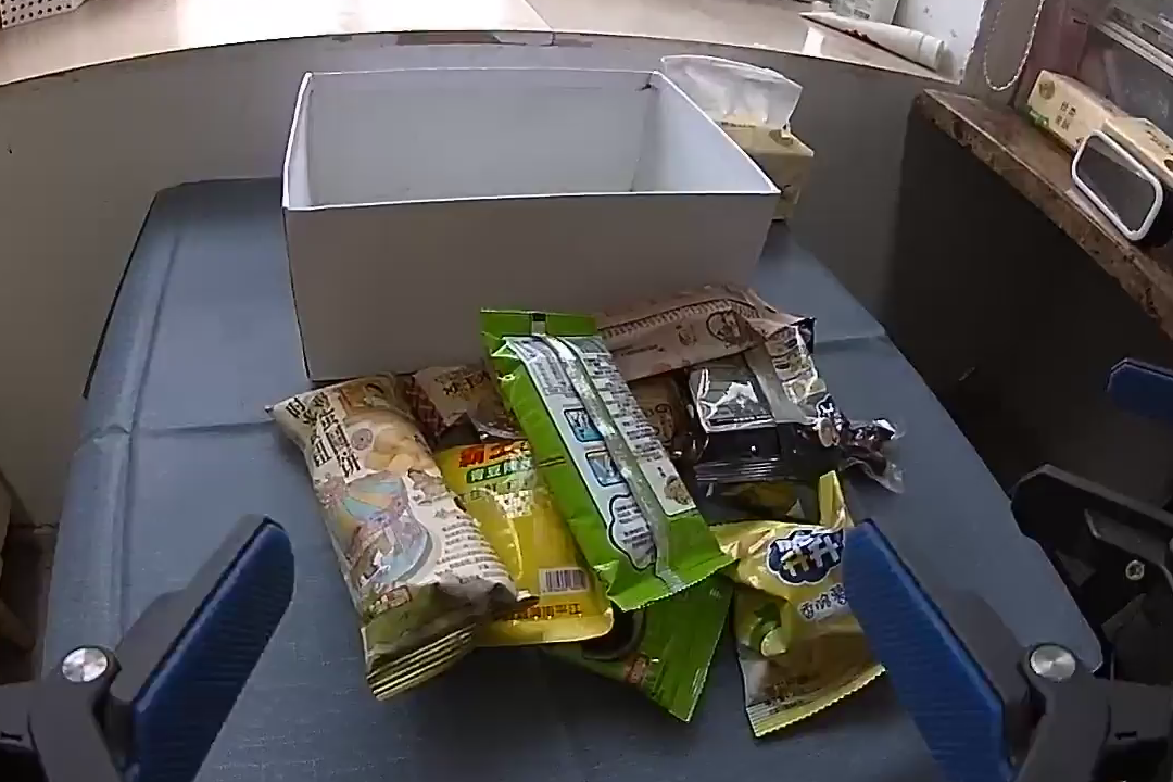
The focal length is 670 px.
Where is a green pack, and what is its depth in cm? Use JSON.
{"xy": [617, 489], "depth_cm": 28.2}
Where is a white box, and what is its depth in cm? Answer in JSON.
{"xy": [406, 229], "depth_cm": 33.5}
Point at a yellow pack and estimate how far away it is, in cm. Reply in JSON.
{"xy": [496, 479], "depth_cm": 31.9}
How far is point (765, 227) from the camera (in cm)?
40.6
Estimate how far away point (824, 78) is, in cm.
67.2
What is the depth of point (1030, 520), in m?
0.13
